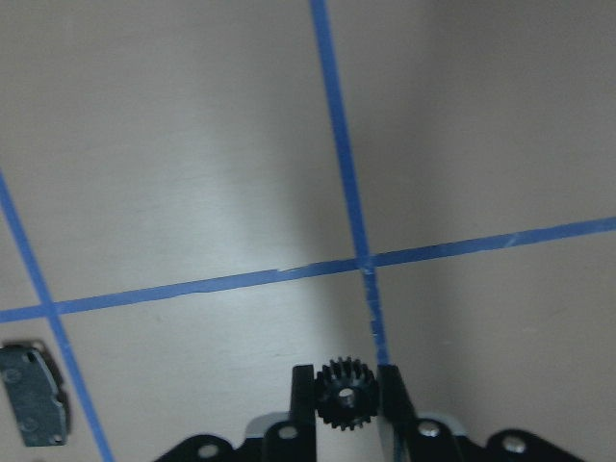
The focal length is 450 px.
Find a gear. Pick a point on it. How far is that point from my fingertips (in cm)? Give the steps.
Where the fingertips would meet: pixel (345, 392), depth ≈ 16.0 cm
Gear: pixel (345, 387), depth ≈ 14.2 cm
Forward = object depth - fingertip depth = 14.2 - 16.0 = -1.8 cm
Right of the fingertips ≈ -0.1 cm
Down from the fingertips ≈ -0.8 cm
Total distance = √(forward² + right² + down²) = √((-1.8)² + (-0.1)² + (-0.8)²) = 2.0 cm
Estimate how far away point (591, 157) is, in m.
0.296
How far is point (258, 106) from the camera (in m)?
0.290
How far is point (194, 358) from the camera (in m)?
0.345
